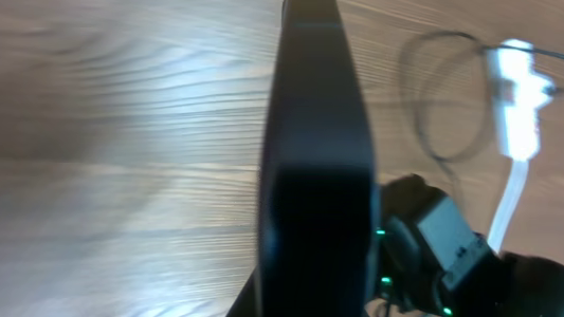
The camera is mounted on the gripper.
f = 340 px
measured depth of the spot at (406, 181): 29.5 centimeters.
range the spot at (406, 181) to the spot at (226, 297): 25.9 centimeters.
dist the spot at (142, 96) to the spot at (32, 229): 15.7 centimeters.
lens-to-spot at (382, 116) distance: 47.9 centimeters.
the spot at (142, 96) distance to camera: 33.6 centimeters.
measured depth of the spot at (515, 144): 60.1 centimeters.
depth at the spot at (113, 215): 34.4 centimeters.
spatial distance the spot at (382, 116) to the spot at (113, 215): 35.6 centimeters.
